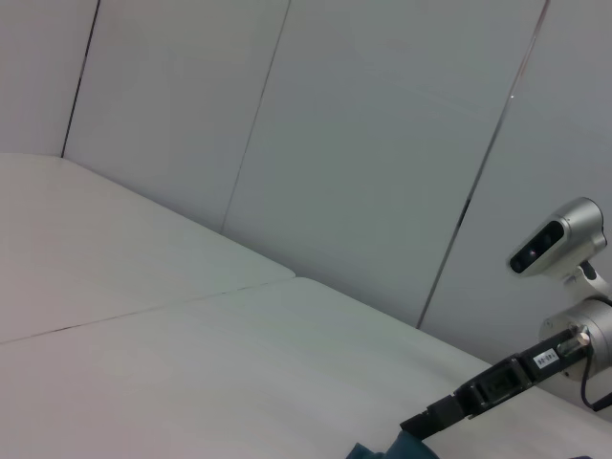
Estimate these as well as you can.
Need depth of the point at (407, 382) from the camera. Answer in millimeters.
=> Approx. 662 millimeters
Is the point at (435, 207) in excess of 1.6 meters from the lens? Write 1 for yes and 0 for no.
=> 0
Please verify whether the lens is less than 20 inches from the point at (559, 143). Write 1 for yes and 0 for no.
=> 0
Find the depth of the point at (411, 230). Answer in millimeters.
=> Approx. 890 millimeters
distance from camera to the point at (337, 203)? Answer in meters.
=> Approx. 0.94 meters
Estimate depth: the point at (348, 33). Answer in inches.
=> Approx. 36 inches
